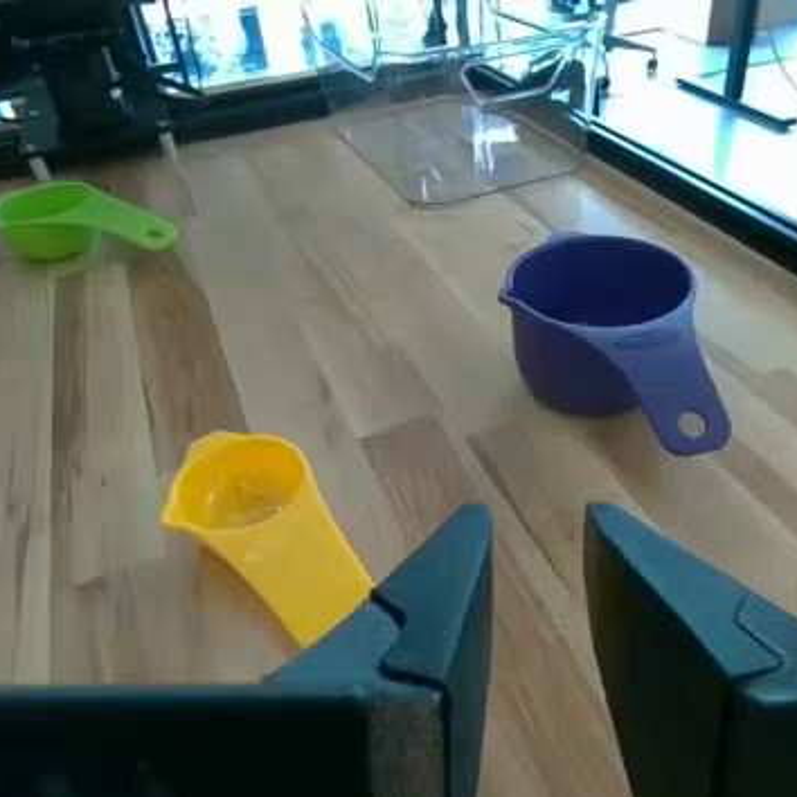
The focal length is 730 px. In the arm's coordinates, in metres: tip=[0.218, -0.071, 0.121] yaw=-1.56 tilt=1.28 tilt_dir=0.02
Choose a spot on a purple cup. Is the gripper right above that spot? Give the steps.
Purple cup: pixel (600, 293)
Spot straight below the gripper: below the picture
Error right in the picture ≈ 0.047 m
Error up in the picture ≈ 0.250 m
Picture right, in the arm's axes = (cos(yaw), sin(yaw)) = (cos(-1.56), sin(-1.56)) = (0.011, -1.000)
Picture up, in the arm's axes = (-sin(yaw), cos(yaw)) = (1.000, 0.011)
Move = error right * picture right + error up * picture up = 0.047 * (0.011, -1.000) + 0.250 * (1.000, 0.011) = (0.251, -0.044) m
Target = tip + move = (0.218, -0.071) + (0.251, -0.044) = (0.469, -0.115) m
Length of the move = sqrt(0.251^2 + (-0.044)^2) = 0.255 m
Lined up (within 0.02 m)? 0.255 >= 0.02, so no
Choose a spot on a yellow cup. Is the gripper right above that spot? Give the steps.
Yellow cup: pixel (244, 498)
Spot straight below the gripper: below the picture
Error right in the picture ≈ -0.112 m
Error up in the picture ≈ 0.140 m
Picture right, in the arm's axes = (cos(yaw), sin(yaw)) = (cos(-1.56), sin(-1.56)) = (0.011, -1.000)
Picture up, in the arm's axes = (-sin(yaw), cos(yaw)) = (1.000, 0.011)
Move = error right * picture right + error up * picture up = -0.112 * (0.011, -1.000) + 0.140 * (1.000, 0.011) = (0.139, 0.114) m
Target = tip + move = (0.218, -0.071) + (0.139, 0.114) = (0.357, 0.043) m
Length of the move = sqrt(0.139^2 + 0.114^2) = 0.180 m
Lined up (within 0.02 m)? 0.180 >= 0.02, so no
